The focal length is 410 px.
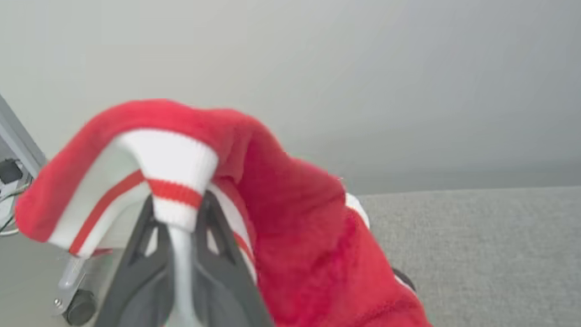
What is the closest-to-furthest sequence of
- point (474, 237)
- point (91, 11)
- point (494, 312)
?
point (494, 312)
point (474, 237)
point (91, 11)

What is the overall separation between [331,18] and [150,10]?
218 millimetres

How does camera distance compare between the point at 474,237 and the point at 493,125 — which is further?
the point at 493,125

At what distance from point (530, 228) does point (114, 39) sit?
0.492 m

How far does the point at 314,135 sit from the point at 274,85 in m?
0.093

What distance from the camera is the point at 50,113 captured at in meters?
0.619

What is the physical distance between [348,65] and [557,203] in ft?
0.914

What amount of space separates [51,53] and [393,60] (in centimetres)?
46.1

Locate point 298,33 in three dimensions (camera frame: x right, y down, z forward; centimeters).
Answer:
(0.8, -15.2, 49.7)

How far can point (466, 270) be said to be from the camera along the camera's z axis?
26.9 centimetres

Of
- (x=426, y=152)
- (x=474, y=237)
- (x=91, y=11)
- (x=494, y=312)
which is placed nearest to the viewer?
(x=494, y=312)

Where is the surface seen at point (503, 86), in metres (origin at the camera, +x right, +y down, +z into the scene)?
(0.231, -0.086, 0.517)

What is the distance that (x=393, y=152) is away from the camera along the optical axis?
1.942 feet

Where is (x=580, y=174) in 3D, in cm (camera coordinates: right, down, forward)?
(34.7, 1.4, 57.9)

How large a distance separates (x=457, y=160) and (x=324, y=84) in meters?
0.201

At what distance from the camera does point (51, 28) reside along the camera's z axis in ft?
1.691

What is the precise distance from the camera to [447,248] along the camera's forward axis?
285 mm

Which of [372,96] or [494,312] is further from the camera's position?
[372,96]

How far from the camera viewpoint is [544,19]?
1.525ft

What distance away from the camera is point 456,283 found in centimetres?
26.2

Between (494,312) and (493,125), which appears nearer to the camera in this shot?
(494,312)

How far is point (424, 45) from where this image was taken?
0.495 metres

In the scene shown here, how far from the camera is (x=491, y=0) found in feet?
1.503
